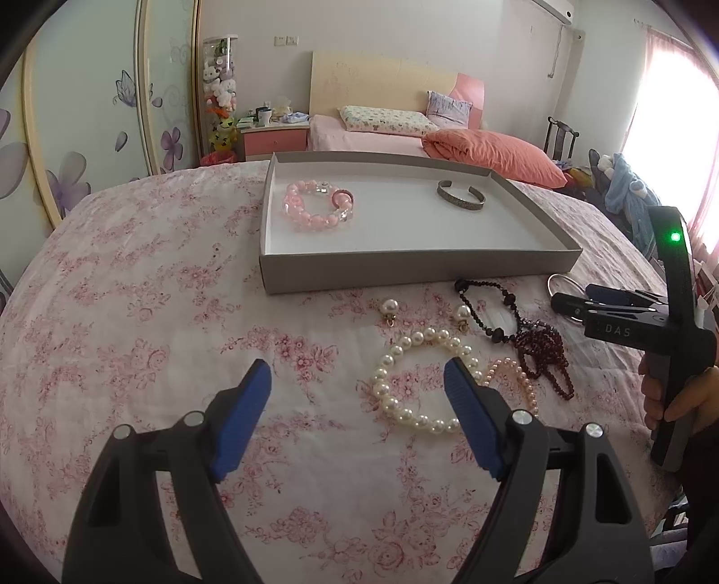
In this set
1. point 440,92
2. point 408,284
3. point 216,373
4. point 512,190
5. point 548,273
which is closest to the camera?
point 216,373

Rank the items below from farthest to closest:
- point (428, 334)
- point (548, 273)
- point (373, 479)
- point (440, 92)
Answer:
1. point (440, 92)
2. point (548, 273)
3. point (428, 334)
4. point (373, 479)

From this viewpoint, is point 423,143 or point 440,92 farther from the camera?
point 440,92

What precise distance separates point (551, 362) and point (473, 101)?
251.2cm

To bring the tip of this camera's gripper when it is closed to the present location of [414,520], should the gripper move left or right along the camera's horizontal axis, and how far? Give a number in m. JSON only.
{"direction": "right", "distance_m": 0.027}

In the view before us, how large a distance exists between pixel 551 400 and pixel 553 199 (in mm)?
473

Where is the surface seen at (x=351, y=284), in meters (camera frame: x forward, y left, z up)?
(0.193, 0.005, 0.006)

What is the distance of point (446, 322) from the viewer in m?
0.187

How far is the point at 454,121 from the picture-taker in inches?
71.27

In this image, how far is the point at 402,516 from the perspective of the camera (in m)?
0.099

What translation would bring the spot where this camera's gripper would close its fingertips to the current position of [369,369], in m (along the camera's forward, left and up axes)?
(0.025, -0.007, -0.009)

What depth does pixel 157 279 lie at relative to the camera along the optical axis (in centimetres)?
18.1

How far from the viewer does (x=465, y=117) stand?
1824 mm

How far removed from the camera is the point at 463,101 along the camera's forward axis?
5.784ft

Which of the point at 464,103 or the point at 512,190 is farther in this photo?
the point at 464,103

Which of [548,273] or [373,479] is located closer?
[373,479]

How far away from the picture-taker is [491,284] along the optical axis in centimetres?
21.3

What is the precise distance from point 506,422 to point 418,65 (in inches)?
94.53

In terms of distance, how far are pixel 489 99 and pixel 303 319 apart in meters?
2.760

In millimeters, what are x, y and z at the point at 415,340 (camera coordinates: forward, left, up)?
(168, -36, -29)

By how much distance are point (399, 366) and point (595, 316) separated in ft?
0.483

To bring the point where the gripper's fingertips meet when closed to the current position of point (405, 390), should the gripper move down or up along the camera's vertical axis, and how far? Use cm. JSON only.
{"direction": "down", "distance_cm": 2.0}

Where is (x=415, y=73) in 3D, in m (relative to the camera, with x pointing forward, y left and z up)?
(1.616, -0.447, 1.723)

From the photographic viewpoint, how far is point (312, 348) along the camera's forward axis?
161 mm

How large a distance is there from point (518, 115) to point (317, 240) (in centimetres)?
298.4

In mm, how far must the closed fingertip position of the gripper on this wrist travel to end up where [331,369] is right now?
28

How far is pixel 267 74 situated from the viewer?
147.1 centimetres
